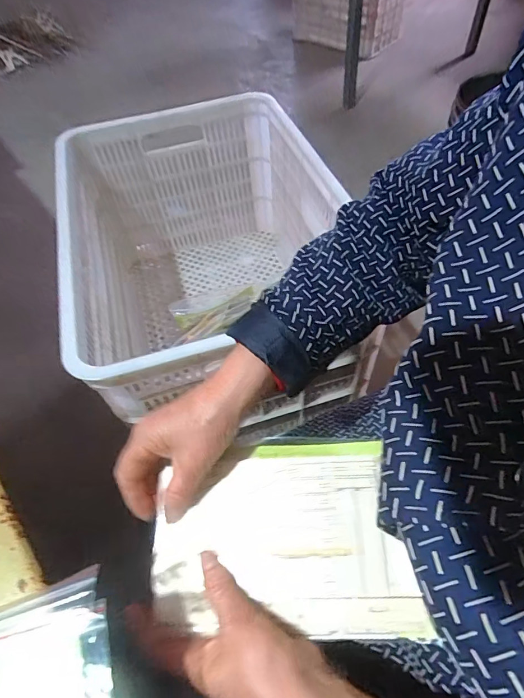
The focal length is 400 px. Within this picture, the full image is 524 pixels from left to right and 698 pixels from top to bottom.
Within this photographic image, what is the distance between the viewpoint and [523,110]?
0.626 ft

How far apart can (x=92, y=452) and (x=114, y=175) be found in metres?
0.686

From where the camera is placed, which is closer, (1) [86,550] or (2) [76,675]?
(2) [76,675]

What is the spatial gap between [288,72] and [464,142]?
94.43 inches

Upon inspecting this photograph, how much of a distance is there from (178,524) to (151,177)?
0.756m

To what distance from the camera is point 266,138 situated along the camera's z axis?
0.861 metres

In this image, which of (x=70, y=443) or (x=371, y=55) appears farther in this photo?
(x=371, y=55)

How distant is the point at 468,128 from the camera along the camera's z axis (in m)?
0.272

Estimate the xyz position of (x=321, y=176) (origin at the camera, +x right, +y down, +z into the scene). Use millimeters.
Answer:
(97, -278, 669)

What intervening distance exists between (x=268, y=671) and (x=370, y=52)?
273.3 centimetres

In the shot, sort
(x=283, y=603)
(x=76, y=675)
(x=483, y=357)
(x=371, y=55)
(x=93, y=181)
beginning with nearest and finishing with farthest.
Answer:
(x=483, y=357)
(x=76, y=675)
(x=283, y=603)
(x=93, y=181)
(x=371, y=55)

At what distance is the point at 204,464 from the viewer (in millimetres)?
307

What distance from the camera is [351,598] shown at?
0.282 meters

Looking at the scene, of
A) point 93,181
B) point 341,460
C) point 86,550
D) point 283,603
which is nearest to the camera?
point 283,603

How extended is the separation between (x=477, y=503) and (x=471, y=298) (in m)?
0.098

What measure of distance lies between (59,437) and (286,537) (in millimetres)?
930

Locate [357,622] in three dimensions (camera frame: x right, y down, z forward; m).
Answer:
(0.068, 0.195, 0.275)

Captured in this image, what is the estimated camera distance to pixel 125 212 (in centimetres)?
91.0

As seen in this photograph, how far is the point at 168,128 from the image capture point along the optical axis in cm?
80.7

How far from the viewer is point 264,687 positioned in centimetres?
23.3

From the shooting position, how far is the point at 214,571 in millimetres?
291

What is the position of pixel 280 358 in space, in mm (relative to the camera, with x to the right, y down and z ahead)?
(14, 8, 309)

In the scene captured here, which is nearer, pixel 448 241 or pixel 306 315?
pixel 448 241
